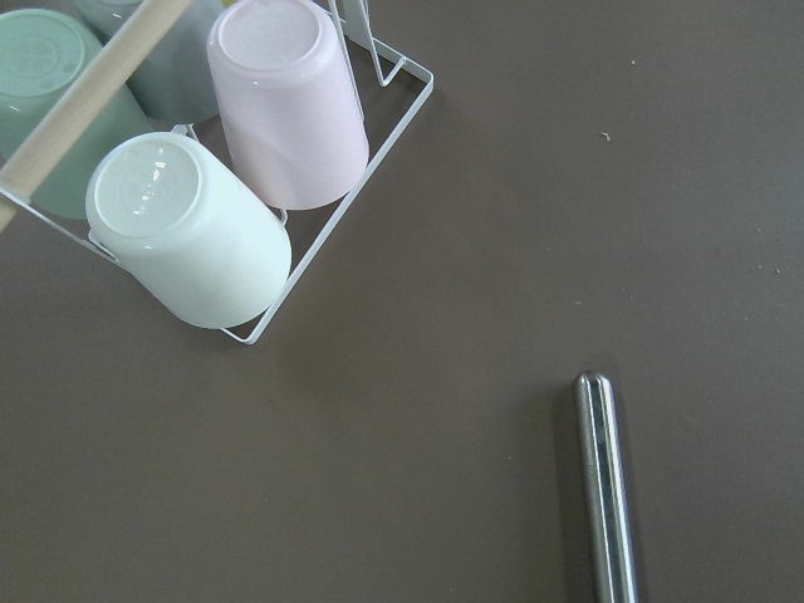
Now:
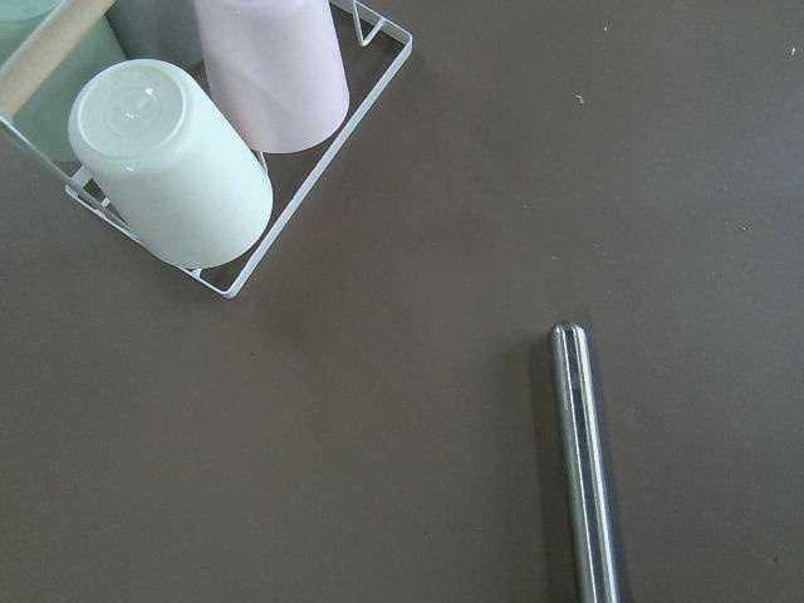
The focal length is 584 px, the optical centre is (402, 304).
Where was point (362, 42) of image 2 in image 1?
[382, 82]
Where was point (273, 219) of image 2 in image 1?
[292, 267]
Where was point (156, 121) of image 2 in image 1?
[172, 198]
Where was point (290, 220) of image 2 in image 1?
[311, 263]
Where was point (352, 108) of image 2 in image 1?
[372, 153]
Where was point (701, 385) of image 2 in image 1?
[732, 436]
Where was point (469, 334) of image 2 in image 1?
[491, 383]
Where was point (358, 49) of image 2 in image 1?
[378, 89]
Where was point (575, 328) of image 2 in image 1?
[601, 379]
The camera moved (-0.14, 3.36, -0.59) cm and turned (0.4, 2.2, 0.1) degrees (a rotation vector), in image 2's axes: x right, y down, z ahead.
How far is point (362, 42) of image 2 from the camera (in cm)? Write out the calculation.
Match in image 1: (382, 82)
Lens distortion: small
Without the rotation = (382, 82) rotated by (-0.4, -2.2, -0.1) degrees = (359, 86)
Parallax in y = 86 − 42 = 44 px
Pixels from centre = 86 − 304 = -218 px
Depth = (focal length × move down − pixels from centre × move ahead) ÷ parallax = (584 × 3.36 − (-218) × (-0.59)) ÷ 44 = (1962.24 − 128.62) ÷ 44 = 1833.62 ÷ 44 = 41.7 cm
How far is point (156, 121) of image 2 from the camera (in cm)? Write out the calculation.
Match in image 1: (172, 198)
Lens distortion: small
Without the rotation = (172, 198) rotated by (-0.4, -2.2, -0.1) degrees = (146, 201)
Parallax in y = 201 − 121 = 80 px
Pixels from centre = 201 − 304 = -103 px
Depth = (focal length × move down − pixels from centre × move ahead) ÷ parallax = (584 × 3.36 − (-103) × (-0.59)) ÷ 80 = (1962.24 − 60.77) ÷ 80 = 1901.47 ÷ 80 = 23.8 cm
